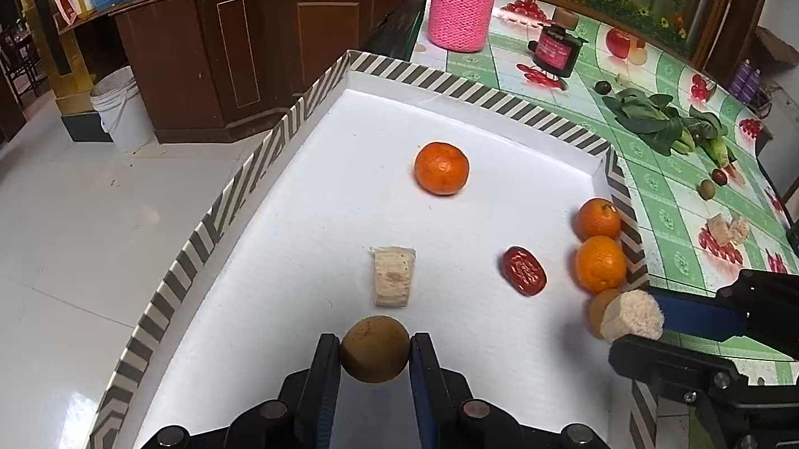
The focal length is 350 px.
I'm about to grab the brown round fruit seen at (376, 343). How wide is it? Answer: About 0.9 inches.
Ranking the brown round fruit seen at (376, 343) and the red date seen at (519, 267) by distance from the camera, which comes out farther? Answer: The red date.
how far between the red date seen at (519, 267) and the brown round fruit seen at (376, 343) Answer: About 3.9 inches.
